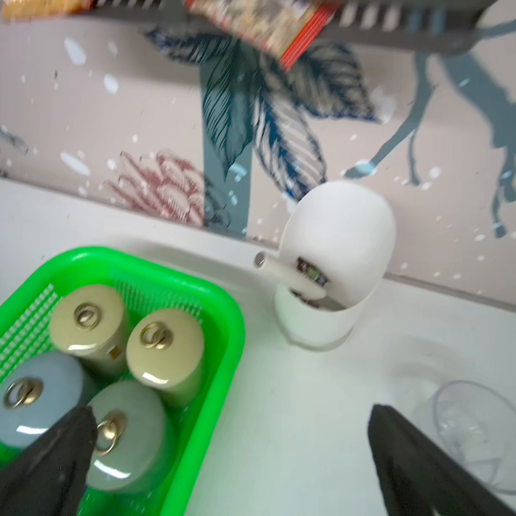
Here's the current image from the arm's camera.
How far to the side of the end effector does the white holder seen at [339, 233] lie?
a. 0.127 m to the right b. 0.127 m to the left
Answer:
a. 0.127 m to the right
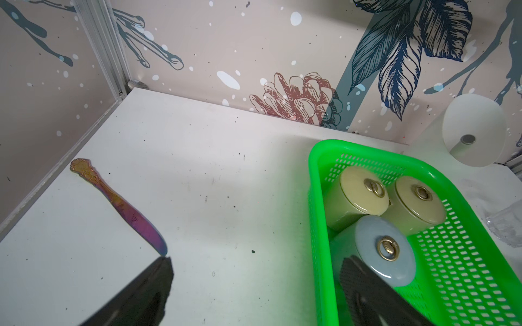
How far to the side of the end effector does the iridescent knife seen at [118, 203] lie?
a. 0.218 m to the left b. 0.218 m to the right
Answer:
a. 0.218 m to the left
